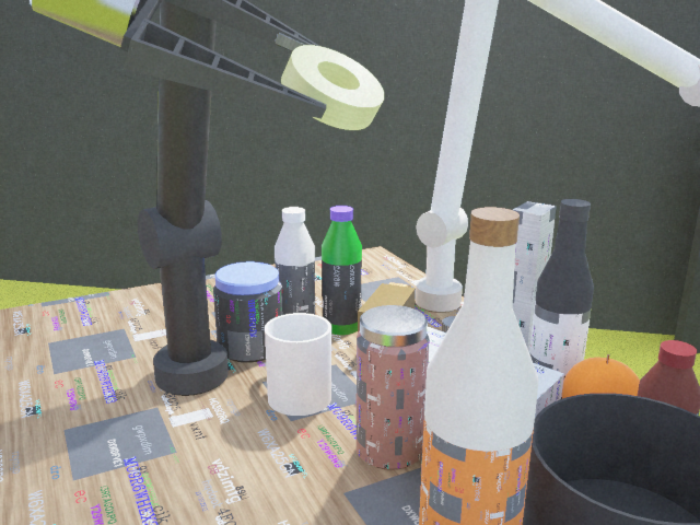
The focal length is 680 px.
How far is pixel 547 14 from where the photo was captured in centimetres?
264.7

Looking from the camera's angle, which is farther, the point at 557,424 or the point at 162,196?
the point at 162,196

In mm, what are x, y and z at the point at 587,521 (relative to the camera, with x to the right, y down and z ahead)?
(171, 186, 486)

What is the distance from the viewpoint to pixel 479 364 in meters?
0.434

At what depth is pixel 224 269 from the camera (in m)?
0.866

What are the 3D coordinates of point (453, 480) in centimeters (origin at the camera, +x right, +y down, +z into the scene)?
(7.0, 14.9, 46.0)

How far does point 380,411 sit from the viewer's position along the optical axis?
633mm

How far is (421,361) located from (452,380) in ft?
0.600

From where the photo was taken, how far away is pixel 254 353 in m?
0.850

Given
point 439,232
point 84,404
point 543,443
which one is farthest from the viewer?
point 439,232

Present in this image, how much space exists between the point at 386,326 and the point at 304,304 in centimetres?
31.8

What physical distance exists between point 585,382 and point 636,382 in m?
0.051

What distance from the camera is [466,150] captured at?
3.023 ft

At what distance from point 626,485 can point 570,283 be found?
0.675ft

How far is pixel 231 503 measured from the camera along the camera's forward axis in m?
0.615

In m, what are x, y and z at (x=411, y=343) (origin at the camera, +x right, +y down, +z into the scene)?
(0.056, 0.074, 0.613)

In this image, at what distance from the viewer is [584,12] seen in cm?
83.6

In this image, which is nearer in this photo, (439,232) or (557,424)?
(557,424)

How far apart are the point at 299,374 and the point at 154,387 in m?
0.193

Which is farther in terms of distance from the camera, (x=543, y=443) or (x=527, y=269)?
(x=527, y=269)

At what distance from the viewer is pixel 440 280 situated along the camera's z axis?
0.995 meters

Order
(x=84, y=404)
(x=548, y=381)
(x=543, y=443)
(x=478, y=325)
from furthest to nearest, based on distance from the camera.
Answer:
(x=84, y=404), (x=548, y=381), (x=543, y=443), (x=478, y=325)

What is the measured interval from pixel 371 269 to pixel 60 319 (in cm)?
49.8
